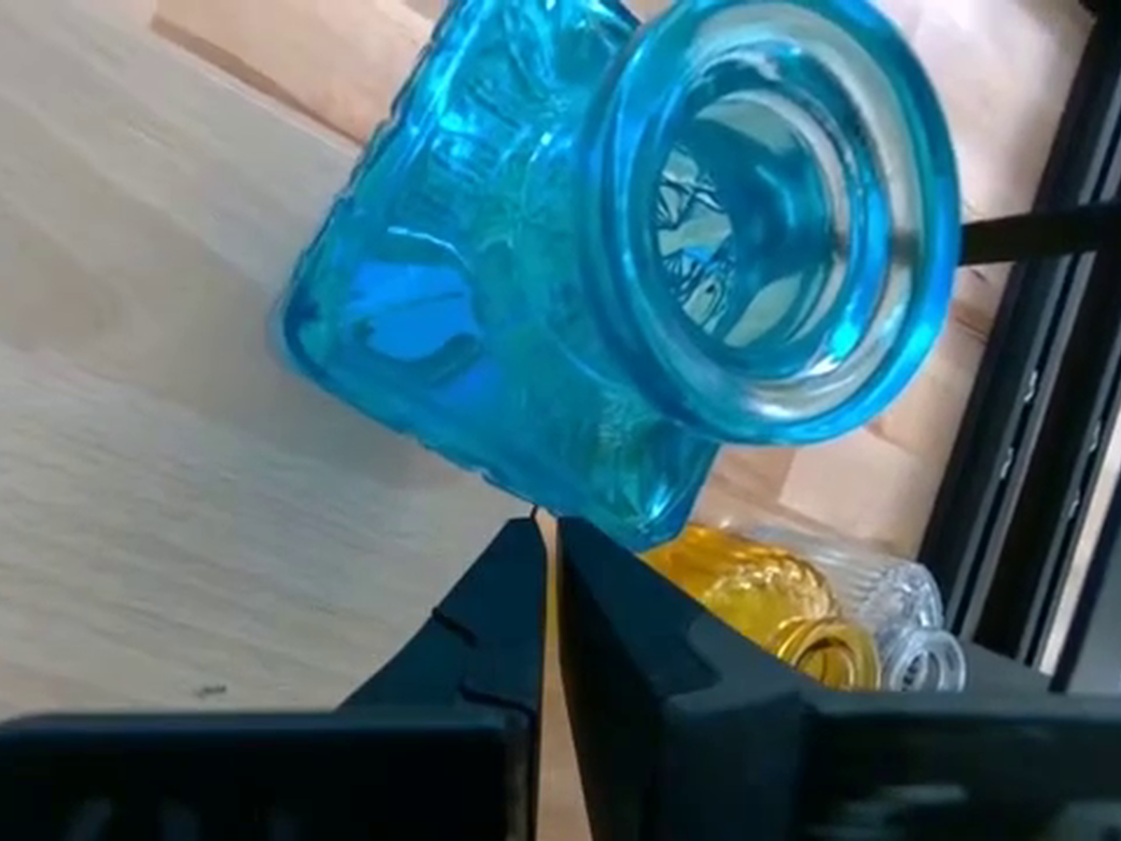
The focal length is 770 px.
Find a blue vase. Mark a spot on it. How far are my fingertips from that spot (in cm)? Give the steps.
Where the fingertips would meet: pixel (551, 552), depth: about 10.9 cm
Blue vase: pixel (627, 267), depth: about 7.6 cm
Ahead = object depth - fingertip depth = 7.6 - 10.9 = -3.3 cm
Right of the fingertips: about 0.4 cm
Down from the fingertips: about -3.4 cm
Straight-line distance = sqrt(ahead^2 + right^2 + down^2) = sqrt((-3.3)^2 + 0.4^2 + (-3.4)^2) = 4.8 cm
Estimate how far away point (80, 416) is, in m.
0.166
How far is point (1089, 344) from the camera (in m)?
0.354
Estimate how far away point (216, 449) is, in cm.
17.8
